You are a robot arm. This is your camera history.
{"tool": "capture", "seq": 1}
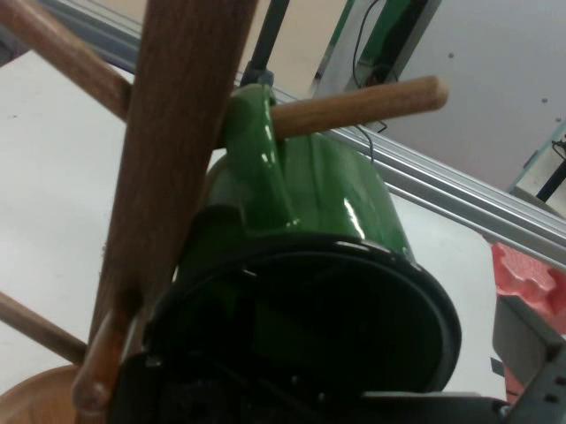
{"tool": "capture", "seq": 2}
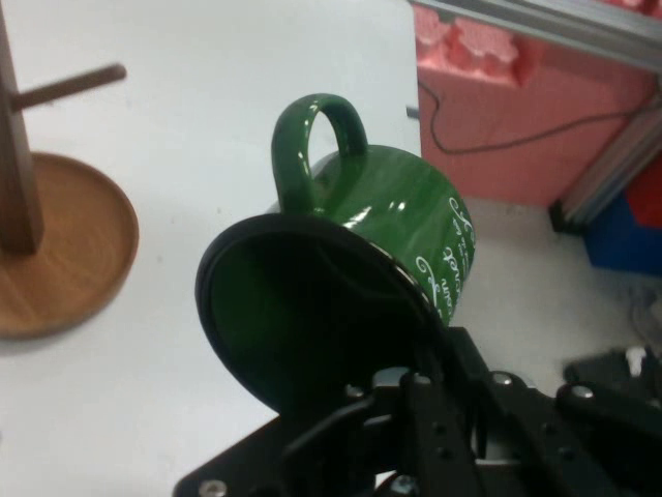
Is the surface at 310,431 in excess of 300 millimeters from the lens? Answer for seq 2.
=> No
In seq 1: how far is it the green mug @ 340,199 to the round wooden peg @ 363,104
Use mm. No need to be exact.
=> 36 millimeters
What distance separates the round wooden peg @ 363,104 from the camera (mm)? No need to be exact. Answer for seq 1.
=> 128 millimeters
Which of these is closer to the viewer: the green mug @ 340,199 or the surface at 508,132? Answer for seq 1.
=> The green mug @ 340,199
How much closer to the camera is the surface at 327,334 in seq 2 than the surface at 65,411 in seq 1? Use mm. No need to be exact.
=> 112 millimeters
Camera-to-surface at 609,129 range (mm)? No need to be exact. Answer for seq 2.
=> 1262 millimeters
